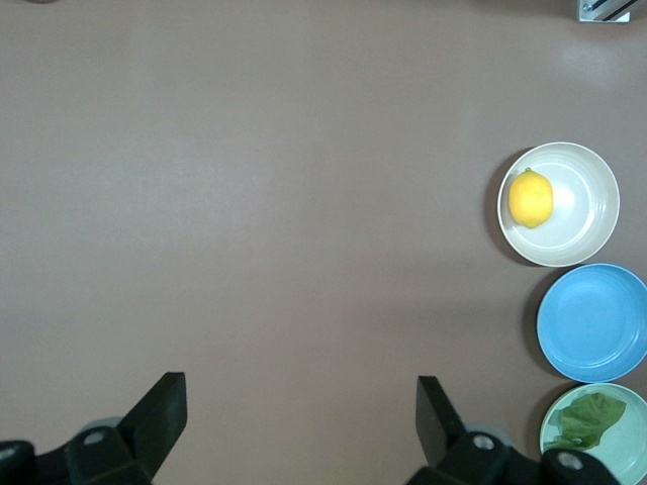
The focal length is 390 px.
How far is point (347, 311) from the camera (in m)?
0.64
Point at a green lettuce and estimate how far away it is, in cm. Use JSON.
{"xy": [582, 421], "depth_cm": 64.4}
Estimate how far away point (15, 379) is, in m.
0.63
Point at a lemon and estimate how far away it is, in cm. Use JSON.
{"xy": [531, 189], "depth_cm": 58.0}
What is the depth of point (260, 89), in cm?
61.8
